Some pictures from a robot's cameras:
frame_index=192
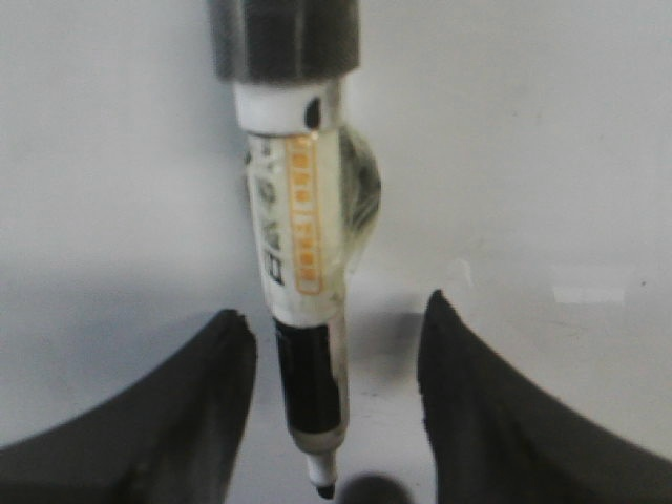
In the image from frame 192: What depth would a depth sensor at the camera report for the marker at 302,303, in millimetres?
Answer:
99 millimeters
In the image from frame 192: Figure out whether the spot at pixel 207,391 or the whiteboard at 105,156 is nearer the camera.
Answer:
the spot at pixel 207,391
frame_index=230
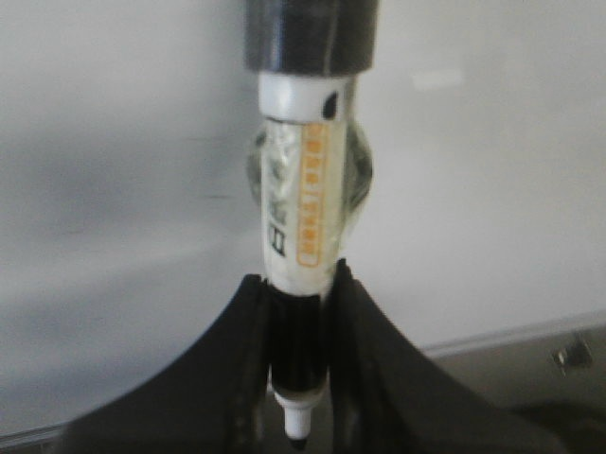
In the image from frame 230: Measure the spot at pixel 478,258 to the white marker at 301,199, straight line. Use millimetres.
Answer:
161 millimeters
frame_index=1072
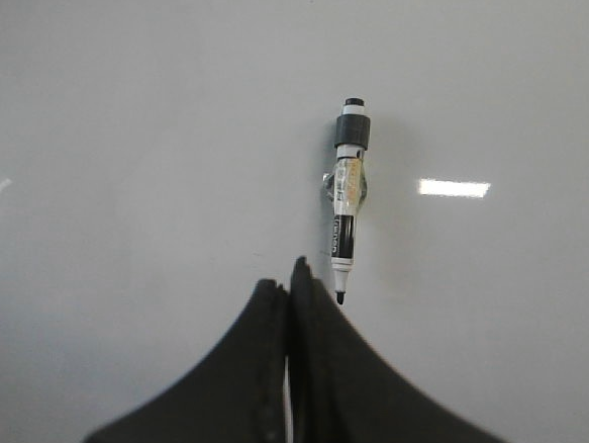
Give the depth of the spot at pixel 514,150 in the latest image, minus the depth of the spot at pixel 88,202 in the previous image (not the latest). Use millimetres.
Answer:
213 millimeters
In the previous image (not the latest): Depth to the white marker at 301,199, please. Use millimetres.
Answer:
89 millimeters
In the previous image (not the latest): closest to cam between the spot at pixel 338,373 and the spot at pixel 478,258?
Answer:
the spot at pixel 338,373
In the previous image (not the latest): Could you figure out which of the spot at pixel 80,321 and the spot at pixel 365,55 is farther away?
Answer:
the spot at pixel 80,321
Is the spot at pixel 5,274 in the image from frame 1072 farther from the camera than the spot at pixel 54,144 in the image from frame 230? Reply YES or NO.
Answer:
YES
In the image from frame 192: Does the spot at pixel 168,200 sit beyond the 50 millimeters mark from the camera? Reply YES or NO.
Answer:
YES
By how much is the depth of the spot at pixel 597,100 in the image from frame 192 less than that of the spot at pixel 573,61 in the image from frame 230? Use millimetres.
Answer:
38 millimeters
